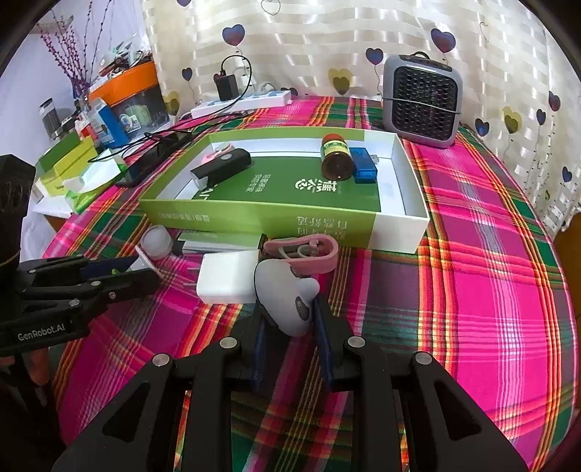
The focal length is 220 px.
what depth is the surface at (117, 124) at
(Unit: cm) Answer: 43.0 cm
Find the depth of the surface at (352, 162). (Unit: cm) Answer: 19.3 cm
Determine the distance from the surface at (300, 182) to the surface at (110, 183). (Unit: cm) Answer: 33.7 cm
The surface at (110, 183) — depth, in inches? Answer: 11.4 in
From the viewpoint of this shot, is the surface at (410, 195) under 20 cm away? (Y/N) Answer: Y
